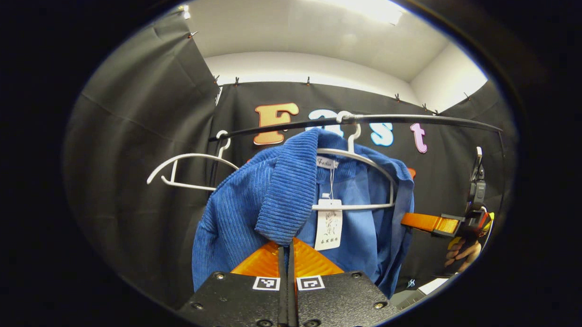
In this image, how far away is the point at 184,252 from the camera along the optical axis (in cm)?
52.0

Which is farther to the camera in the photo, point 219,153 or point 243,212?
point 219,153

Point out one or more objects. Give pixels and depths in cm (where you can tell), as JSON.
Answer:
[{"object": "blue corduroy garment", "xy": [232, 214], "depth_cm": 14.2}, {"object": "empty white hanger", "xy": [184, 172]}, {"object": "dark rail", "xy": [410, 118], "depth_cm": 21.0}, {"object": "paper tag", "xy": [328, 223]}]

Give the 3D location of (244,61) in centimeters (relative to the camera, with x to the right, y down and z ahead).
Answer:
(-66.5, -168.7, 163.8)

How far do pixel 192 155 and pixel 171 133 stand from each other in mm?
432

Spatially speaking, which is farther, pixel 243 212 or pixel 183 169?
pixel 183 169

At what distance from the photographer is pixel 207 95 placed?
80.5 cm

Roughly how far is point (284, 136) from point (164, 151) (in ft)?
2.150

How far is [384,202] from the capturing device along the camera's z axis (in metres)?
0.228

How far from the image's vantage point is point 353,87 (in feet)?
3.426

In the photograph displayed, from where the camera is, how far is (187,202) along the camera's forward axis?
66.6 centimetres

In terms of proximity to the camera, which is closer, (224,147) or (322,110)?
(224,147)

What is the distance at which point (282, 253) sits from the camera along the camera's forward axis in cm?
10.5

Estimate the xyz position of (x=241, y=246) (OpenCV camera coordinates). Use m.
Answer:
(-0.051, 0.097, 0.128)

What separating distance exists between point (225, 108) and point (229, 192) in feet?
3.382

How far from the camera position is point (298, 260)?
9.2 cm

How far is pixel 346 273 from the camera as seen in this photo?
2.59 inches
